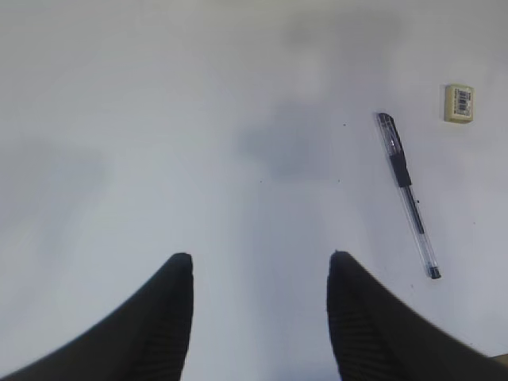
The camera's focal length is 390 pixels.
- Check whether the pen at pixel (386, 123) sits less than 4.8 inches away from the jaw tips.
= no
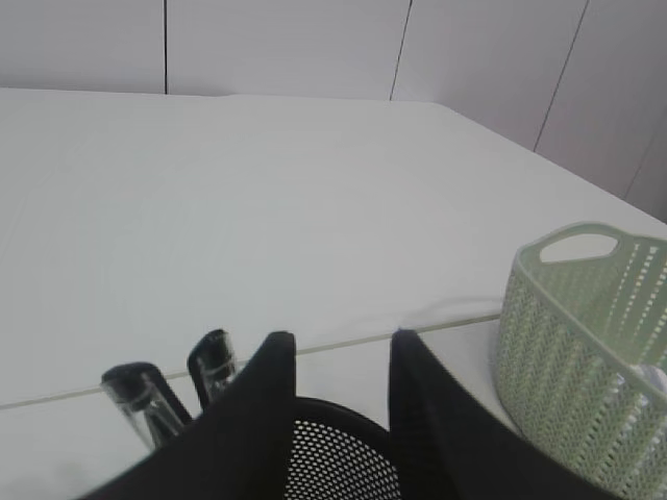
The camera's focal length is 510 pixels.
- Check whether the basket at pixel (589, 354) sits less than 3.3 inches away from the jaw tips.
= no
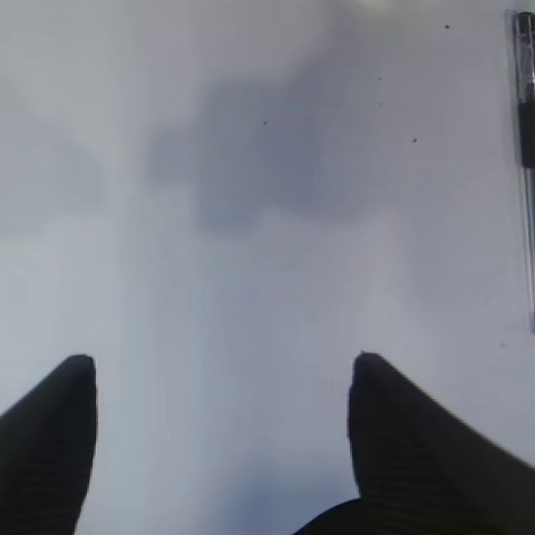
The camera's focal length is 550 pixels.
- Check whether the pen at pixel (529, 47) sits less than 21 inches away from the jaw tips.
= yes
